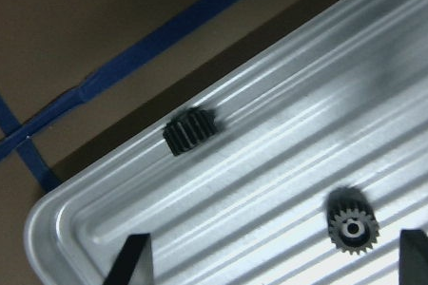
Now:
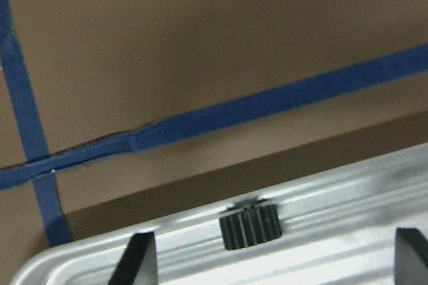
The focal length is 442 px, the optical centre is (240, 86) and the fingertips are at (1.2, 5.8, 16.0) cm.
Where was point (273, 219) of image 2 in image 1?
[208, 120]
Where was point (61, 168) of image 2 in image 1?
[33, 133]
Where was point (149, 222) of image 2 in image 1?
[112, 153]
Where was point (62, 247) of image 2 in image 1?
[53, 192]
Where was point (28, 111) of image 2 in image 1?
out of view
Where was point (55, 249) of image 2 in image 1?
[48, 195]
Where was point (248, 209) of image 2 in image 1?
[185, 118]
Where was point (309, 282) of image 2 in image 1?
[258, 162]
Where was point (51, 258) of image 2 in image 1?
[49, 202]
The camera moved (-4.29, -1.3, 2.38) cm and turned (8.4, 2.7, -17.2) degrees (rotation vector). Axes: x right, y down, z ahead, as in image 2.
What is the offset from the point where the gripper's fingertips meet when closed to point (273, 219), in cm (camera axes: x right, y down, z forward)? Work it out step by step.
Same point in image 1: (208, 120)
Lens distortion: small
Without the rotation = (208, 120) rotated by (-8.4, -2.7, 17.2) degrees = (168, 171)
Disparity in x = 168 - 273 = -105 px
Pixels from centre = 168 - 240 = -72 px
Depth = (focal length * move right - pixels from centre * move ahead) / disparity = (442 * (-4.29) - (-72) * 2.38) / (-105) = (-1896.18 - (-171.36)) / (-105) = -1724.82 / (-105) = 16.4 cm
Right of the camera = (x - centre x) * depth / focal length = (273 - 240) * 16.4 / 442 = 1.2 cm
Down from the camera = (y - centre y) * depth / focal length = (219 - 86) * 16.4 / 442 = 4.9 cm
Offset = (right, down, depth) - fingertips = (1.2, 4.9, 16.4) - (1.2, 5.8, 16.0) = (0.0, -0.9, 0.4) cm
Would the fingertips close on that exact spot? maybe
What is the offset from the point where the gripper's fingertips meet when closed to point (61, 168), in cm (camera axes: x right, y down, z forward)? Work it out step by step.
Same point in image 1: (33, 133)
Lens distortion: small
Without the rotation = (33, 133) rotated by (-8.4, -2.7, 17.2) degrees = (-11, 131)
Disparity in x = -11 - 61 = -72 px
Pixels from centre = -11 - 240 = -251 px
Depth = (focal length * move right - pixels from centre * move ahead) / disparity = (442 * (-4.29) - (-251) * 2.38) / (-72) = (-1896.18 - (-597.38)) / (-72) = -1298.8 / (-72) = 18.0 cm
Right of the camera = (x - centre x) * depth / focal length = (61 - 240) * 18.0 / 442 = -7.3 cm
Down from the camera = (y - centre y) * depth / focal length = (168 - 86) * 18.0 / 442 = 3.3 cm
Offset = (right, down, depth) - fingertips = (-7.3, 3.3, 18.0) - (1.2, 5.8, 16.0) = (-8.5, -2.5, 2.0) cm
Would the fingertips close on that exact spot? no
